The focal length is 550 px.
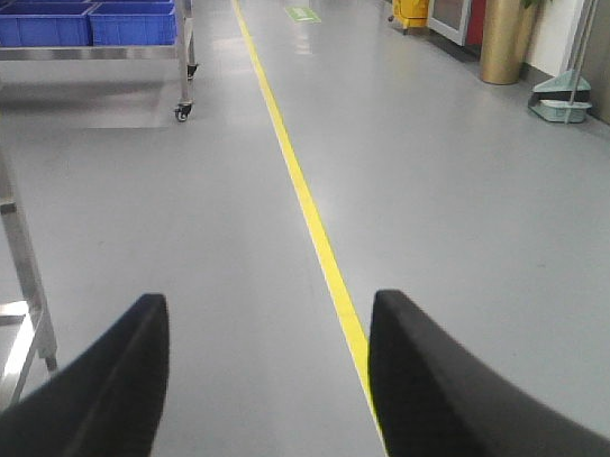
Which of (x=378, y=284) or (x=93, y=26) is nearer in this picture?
(x=378, y=284)

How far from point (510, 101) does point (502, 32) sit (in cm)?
46.1

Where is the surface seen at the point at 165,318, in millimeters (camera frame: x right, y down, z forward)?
(-28, 18, 113)

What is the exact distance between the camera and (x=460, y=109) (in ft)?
10.421

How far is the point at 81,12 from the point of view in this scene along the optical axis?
2.799 meters

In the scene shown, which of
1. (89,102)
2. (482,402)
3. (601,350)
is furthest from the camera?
(89,102)

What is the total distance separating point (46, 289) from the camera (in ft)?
5.553

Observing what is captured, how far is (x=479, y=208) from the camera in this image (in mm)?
2227

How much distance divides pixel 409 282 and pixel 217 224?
2.374 ft

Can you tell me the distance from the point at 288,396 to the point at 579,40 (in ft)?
8.764

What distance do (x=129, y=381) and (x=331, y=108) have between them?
3125 millimetres

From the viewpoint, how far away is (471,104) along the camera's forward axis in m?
3.238

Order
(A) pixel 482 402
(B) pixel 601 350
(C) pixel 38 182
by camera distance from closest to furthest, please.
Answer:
(A) pixel 482 402
(B) pixel 601 350
(C) pixel 38 182

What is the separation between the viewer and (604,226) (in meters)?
2.157

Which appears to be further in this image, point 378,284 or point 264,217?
point 264,217

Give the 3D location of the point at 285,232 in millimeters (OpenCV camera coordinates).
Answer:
(-69, 16, 2015)

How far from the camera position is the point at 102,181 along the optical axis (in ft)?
7.518

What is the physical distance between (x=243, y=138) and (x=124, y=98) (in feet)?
3.009

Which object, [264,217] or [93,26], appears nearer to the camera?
[264,217]

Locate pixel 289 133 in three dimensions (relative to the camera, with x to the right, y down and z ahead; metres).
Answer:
(-0.079, -0.486, 2.797)

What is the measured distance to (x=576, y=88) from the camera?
2949 mm

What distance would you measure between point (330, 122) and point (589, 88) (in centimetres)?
136.5

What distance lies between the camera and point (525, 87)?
11.691ft
